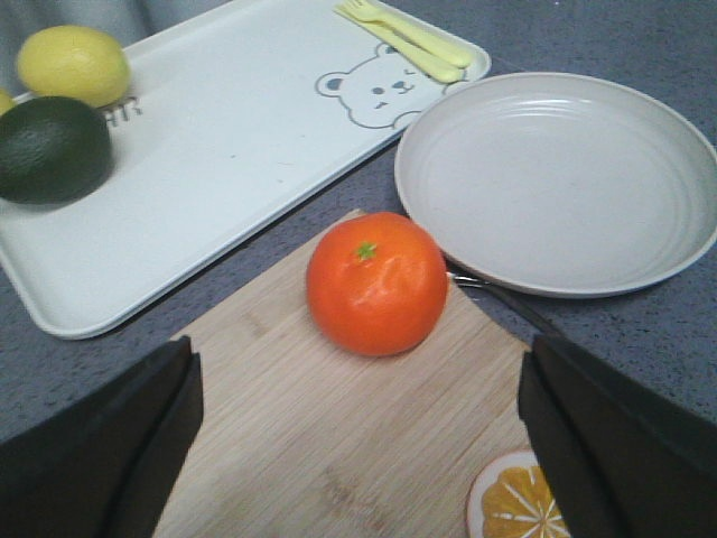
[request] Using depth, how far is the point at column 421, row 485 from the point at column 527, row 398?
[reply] 148 mm
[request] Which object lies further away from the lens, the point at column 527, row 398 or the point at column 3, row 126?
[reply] The point at column 3, row 126
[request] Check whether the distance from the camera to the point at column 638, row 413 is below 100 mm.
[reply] Yep
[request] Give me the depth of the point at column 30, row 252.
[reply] 360 mm
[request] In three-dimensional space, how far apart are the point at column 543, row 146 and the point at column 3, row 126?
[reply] 358 mm
